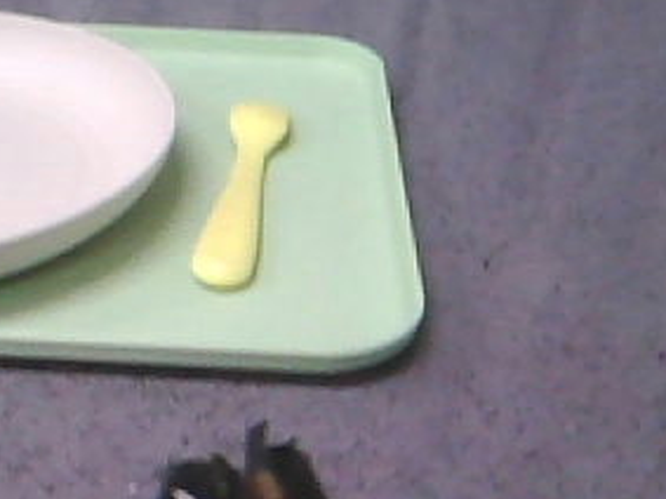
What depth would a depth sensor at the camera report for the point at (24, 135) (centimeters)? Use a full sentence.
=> The point at (24, 135) is at a depth of 48.2 cm.
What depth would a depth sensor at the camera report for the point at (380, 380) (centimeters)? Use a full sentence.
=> The point at (380, 380) is at a depth of 36.3 cm.
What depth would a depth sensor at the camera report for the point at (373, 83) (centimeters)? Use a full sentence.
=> The point at (373, 83) is at a depth of 54.4 cm.
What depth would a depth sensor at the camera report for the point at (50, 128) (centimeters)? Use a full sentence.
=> The point at (50, 128) is at a depth of 48.9 cm.
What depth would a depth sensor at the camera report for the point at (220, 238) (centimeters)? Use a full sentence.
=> The point at (220, 238) is at a depth of 41.2 cm.
